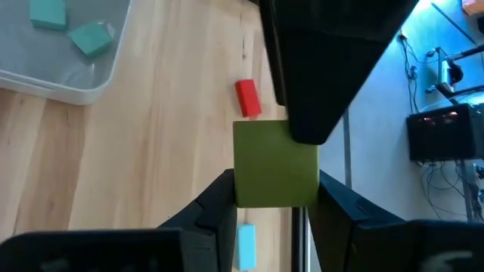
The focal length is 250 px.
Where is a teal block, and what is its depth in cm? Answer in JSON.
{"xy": [91, 38], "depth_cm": 29.7}
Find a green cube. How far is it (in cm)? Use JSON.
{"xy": [276, 168], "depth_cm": 8.7}
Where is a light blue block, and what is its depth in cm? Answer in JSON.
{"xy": [246, 230], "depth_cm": 36.9}
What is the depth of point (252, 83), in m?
0.417
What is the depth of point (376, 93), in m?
2.298
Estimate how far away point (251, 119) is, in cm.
43.3
